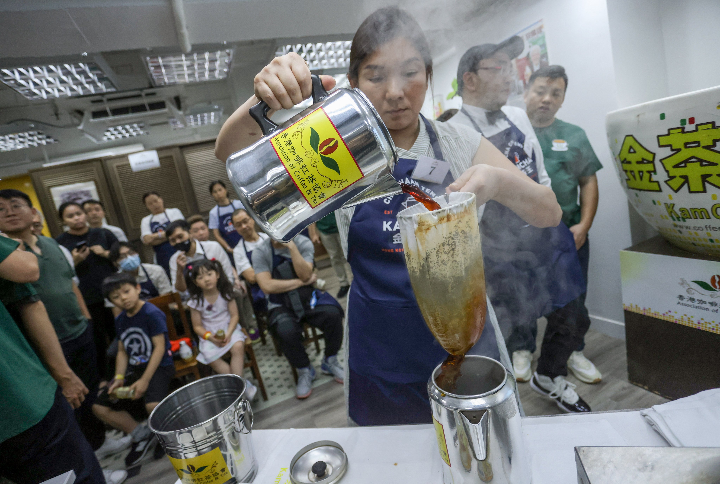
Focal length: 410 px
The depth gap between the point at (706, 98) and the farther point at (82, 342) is 1.41 m.
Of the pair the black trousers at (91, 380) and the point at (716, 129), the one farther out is the black trousers at (91, 380).
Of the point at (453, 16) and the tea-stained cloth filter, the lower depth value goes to the tea-stained cloth filter.
